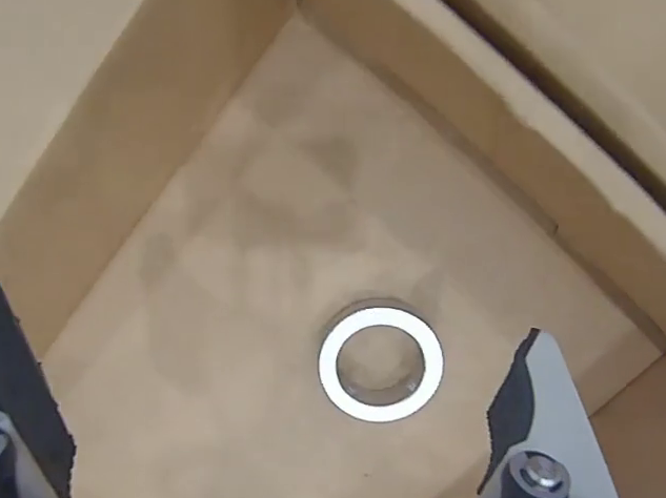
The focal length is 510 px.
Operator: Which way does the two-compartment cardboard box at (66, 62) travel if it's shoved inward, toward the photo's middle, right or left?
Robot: right
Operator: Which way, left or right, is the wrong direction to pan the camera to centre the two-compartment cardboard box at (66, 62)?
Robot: right
